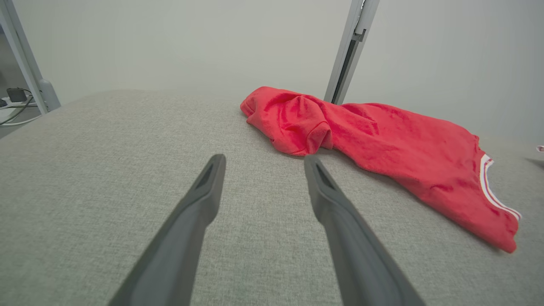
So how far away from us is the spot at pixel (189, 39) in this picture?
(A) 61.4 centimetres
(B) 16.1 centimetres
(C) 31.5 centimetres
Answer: A
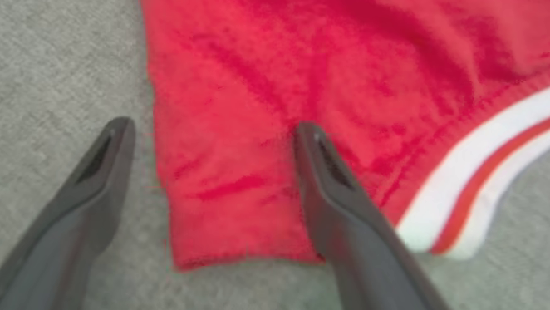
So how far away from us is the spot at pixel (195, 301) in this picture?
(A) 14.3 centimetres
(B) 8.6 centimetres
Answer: B
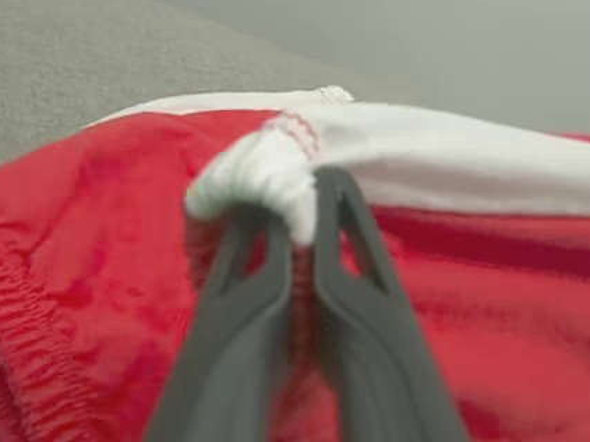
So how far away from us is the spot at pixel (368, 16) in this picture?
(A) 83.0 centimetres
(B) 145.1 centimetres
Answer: A
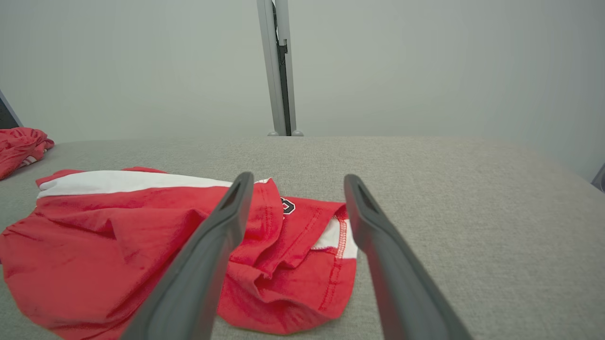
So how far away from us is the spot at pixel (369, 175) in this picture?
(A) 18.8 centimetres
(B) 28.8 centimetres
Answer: B
